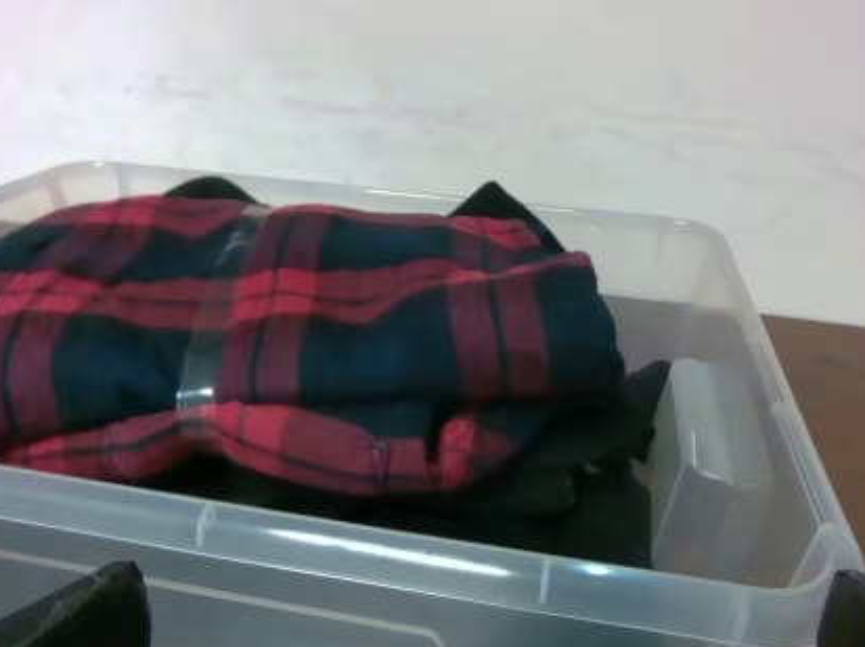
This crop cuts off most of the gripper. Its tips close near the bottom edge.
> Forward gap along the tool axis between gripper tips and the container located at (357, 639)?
0.066m.
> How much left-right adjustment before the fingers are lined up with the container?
0.035m to the left.
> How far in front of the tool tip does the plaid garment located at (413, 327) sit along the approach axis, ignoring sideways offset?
0.135m.
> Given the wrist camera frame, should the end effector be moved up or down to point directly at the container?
Down.
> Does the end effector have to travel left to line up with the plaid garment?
Yes.
